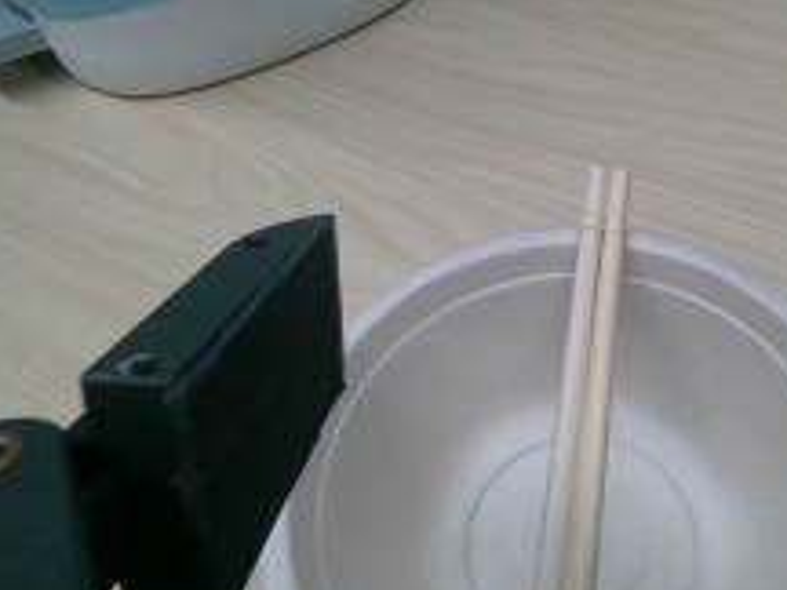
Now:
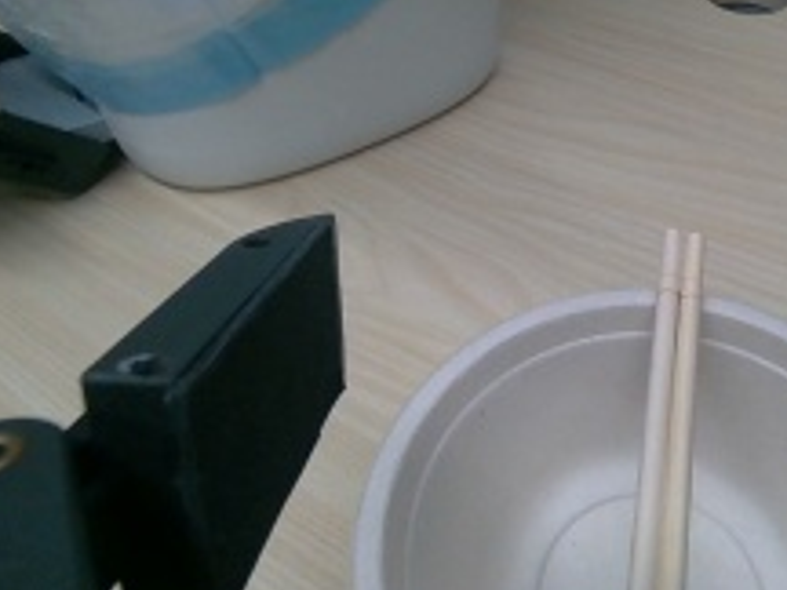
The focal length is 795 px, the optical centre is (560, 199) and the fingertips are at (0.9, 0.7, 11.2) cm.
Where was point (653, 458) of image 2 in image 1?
[570, 403]
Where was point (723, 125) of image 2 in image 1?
[660, 65]
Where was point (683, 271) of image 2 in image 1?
[606, 208]
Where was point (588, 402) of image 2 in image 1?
[515, 345]
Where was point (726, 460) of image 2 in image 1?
[657, 398]
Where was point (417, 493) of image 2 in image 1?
[331, 445]
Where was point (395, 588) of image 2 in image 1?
[305, 540]
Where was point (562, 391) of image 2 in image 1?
[485, 336]
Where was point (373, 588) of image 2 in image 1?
[280, 541]
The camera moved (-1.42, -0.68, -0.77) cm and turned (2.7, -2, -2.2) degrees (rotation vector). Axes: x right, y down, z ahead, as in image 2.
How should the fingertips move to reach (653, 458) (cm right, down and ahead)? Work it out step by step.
In image 1: (570, 403)
Lens distortion: small
With the camera's turn undone = (570, 403) rotated by (-2.7, 2, 2.2) degrees = (589, 444)
Parallax in x = 589 - 653 = -64 px
Pixels from centre = 589 - 560 = 29 px
Depth = (focal length · move right - pixels from centre · move ahead) / parallax = (795 · (-1.42) - 29 · (-0.77)) / (-64) = (-1128.9 - (-22.33)) / (-64) = -1106.57 / (-64) = 17.3 cm
Right of the camera = (x - centre x) · depth / focal length = (653 - 560) · 17.3 / 795 = 2.0 cm
Down from the camera = (y - centre y) · depth / focal length = (458 - 199) · 17.3 / 795 = 5.6 cm
From the fingertips = (right, down, depth) - fingertips = (2.0, 5.6, 17.3) - (0.9, 0.7, 11.2) = (1.1, 4.9, 6.1) cm
Is that point where the fingertips would close? no
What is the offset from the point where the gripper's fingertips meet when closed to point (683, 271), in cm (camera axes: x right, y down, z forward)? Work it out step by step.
In image 1: (606, 208)
Lens distortion: small
With the camera's turn undone = (606, 208) rotated by (-2.7, 2, 2.2) degrees = (633, 248)
Parallax in x = 633 - 683 = -50 px
Pixels from centre = 633 - 560 = 73 px
Depth = (focal length · move right - pixels from centre · move ahead) / parallax = (795 · (-1.42) - 73 · (-0.77)) / (-50) = (-1128.9 - (-56.21)) / (-50) = -1072.69 / (-50) = 21.5 cm
Right of the camera = (x - centre x) · depth / focal length = (683 - 560) · 21.5 / 795 = 3.3 cm
Down from the camera = (y - centre y) · depth / focal length = (271 - 199) · 21.5 / 795 = 1.9 cm
From the fingertips = (right, down, depth) - fingertips = (3.3, 1.9, 21.5) - (0.9, 0.7, 11.2) = (2.4, 1.2, 10.3) cm
Is that point where the fingertips would close? no
